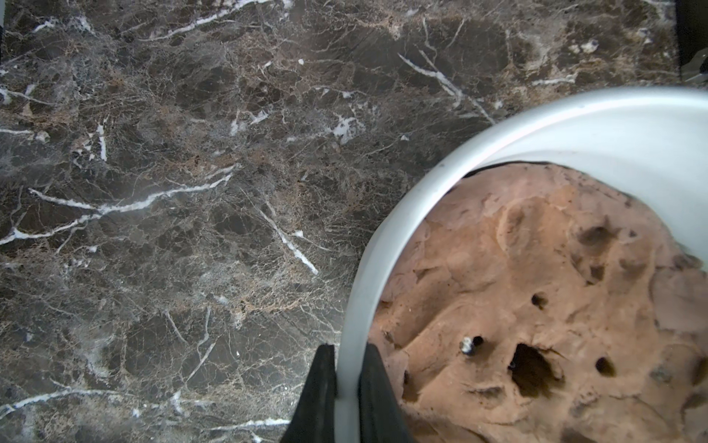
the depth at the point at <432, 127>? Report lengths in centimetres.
~25.4cm.

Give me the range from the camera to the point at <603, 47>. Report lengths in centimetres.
~25.5cm.

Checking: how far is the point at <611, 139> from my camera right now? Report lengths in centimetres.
~9.0cm.

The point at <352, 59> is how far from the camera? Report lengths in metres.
~0.264m.

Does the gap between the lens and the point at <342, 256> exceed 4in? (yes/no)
Yes.

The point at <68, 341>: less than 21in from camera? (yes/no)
Yes.

